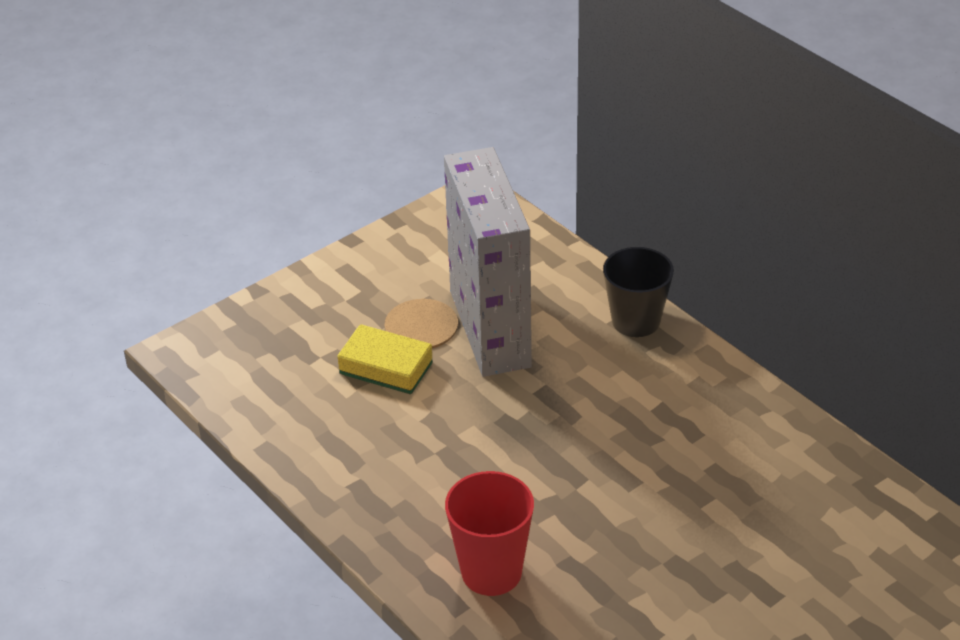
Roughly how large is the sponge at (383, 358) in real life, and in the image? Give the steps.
Actual span ≈ 9.8 cm
Edge pixels: (344, 347), (426, 371)
Span in the image = sqrt((426 - 344)^2 + (371 - 347)^2) = 85 px
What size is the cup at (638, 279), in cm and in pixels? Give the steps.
Actual span ≈ 10.3 cm
Edge pixels: (638, 247), (638, 336)
Span in the image = 336 - 247 = 89 px
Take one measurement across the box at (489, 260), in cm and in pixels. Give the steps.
Actual span ≈ 25.3 cm
Edge pixels: (484, 148), (495, 373)
Span in the image = sqrt((495 - 484)^2 + (373 - 148)^2) = 225 px
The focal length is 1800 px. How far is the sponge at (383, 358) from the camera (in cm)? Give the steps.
Depth = focal length * actual span / span in the image = 1800 * 9.8 / 85 = 207.5 cm
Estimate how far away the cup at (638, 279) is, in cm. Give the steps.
Depth = focal length * actual span / span in the image = 1800 * 10.3 / 89 = 208.3 cm
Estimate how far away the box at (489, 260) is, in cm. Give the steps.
Depth = focal length * actual span / span in the image = 1800 * 25.3 / 225 = 202.4 cm
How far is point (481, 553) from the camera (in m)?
1.748
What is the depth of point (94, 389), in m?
3.047
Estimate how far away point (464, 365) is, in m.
2.057
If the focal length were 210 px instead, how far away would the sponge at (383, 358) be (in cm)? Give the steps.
Depth = focal length * actual span / span in the image = 210 * 9.8 / 85 = 24.2 cm
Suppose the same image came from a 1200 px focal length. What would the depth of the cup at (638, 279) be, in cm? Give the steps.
Depth = focal length * actual span / span in the image = 1200 * 10.3 / 89 = 138.9 cm
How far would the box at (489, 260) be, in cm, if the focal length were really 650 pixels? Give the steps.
Depth = focal length * actual span / span in the image = 650 * 25.3 / 225 = 73.1 cm
